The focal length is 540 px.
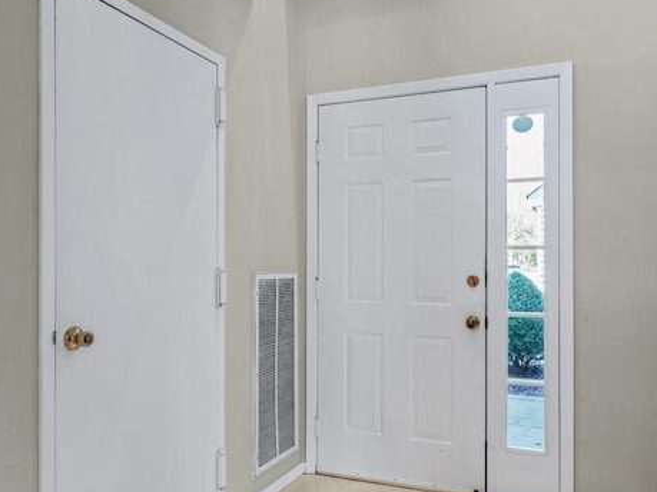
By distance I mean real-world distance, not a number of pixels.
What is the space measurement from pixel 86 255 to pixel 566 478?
2273mm

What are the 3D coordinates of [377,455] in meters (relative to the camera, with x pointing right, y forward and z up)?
(0.27, 2.87, -1.14)

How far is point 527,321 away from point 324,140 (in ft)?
4.83

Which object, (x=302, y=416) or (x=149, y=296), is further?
(x=302, y=416)

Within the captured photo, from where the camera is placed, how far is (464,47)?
2.81 meters

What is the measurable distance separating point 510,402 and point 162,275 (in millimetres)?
1742

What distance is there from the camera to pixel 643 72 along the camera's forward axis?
2432 mm

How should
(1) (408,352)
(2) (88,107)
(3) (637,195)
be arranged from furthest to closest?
(1) (408,352), (3) (637,195), (2) (88,107)

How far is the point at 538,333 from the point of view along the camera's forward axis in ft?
8.40

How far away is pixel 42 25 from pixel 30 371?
99 centimetres

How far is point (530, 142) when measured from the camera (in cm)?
264

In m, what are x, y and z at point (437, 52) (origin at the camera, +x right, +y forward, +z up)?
(0.58, 2.87, 1.01)

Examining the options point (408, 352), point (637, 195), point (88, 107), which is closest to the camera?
point (88, 107)

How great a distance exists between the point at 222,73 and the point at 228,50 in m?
0.14

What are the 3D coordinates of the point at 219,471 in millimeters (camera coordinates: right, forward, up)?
(-466, 2306, -972)

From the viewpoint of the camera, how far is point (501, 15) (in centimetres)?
274

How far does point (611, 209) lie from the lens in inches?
96.5

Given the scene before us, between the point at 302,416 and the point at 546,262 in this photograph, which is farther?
the point at 302,416

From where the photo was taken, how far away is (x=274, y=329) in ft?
9.11

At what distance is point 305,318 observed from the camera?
10.1 feet

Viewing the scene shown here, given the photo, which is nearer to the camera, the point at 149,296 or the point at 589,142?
the point at 149,296

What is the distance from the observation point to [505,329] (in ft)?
8.57

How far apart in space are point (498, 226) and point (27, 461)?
214cm
